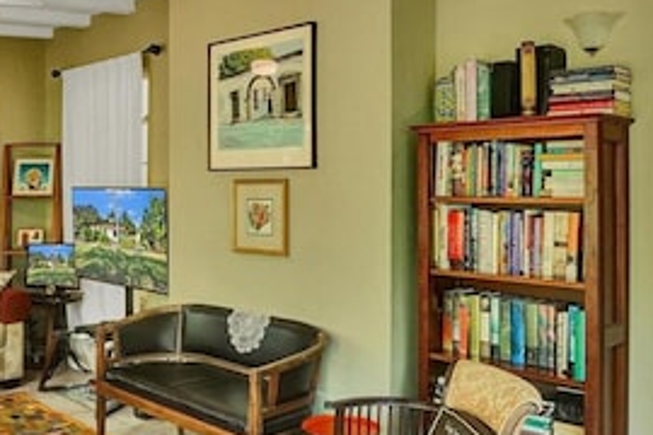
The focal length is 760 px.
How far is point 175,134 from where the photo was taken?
14.7 ft

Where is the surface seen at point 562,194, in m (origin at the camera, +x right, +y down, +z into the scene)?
(0.85, -0.09, 3.01)

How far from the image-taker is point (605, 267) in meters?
2.99

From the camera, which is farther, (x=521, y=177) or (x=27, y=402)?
(x=27, y=402)

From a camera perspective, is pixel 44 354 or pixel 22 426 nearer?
pixel 22 426

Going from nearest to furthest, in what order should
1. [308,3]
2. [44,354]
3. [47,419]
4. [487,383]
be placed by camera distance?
[487,383], [308,3], [47,419], [44,354]

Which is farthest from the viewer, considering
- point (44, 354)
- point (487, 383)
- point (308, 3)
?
point (44, 354)

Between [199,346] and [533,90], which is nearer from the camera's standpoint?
[533,90]

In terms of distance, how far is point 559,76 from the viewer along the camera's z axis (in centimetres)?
305

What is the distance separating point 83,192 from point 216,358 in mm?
2032

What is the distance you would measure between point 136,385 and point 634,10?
8.95ft

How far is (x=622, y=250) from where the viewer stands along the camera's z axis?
3090 millimetres

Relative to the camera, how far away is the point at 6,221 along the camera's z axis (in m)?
5.85

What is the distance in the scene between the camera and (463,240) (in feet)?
10.9

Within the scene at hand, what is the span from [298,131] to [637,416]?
185 cm

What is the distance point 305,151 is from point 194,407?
1.31m

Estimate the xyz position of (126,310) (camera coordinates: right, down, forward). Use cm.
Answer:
(-137, 63, 506)

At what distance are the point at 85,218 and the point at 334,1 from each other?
2669mm

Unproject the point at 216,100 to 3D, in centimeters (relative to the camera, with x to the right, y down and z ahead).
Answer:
(-62, -65, 417)

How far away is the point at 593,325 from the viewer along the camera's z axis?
294 centimetres

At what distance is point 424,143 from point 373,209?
379 mm

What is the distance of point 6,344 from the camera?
196 inches

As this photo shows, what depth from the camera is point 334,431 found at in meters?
3.10
